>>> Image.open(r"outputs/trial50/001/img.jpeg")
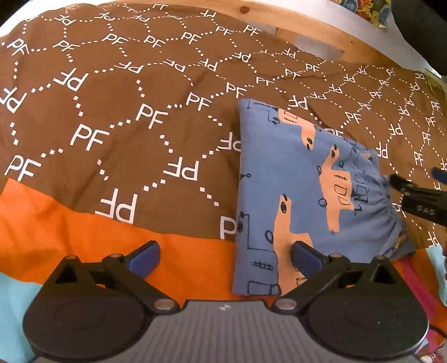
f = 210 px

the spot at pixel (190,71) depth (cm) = 25
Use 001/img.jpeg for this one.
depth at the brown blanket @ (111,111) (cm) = 17
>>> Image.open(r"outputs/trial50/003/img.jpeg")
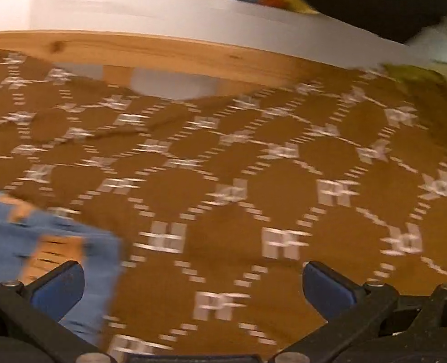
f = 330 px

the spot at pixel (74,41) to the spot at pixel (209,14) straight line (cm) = 23
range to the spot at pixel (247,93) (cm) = 49
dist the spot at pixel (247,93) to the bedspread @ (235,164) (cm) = 20
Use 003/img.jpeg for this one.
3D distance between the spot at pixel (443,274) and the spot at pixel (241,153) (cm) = 22
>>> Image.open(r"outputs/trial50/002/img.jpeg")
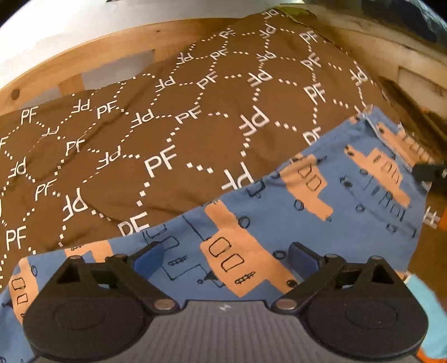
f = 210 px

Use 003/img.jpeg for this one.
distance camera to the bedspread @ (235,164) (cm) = 33
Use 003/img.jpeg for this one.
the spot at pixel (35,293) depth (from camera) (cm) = 9
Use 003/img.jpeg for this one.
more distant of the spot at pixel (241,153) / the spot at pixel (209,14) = spot at pixel (209,14)
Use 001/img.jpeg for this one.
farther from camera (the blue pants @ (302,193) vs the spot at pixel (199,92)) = spot at pixel (199,92)
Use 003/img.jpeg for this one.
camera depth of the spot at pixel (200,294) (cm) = 23
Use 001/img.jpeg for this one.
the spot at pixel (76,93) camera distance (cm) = 14
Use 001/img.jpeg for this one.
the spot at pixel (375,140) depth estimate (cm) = 26
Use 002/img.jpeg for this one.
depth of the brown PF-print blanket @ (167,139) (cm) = 19
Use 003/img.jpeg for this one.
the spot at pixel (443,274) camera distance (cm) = 22
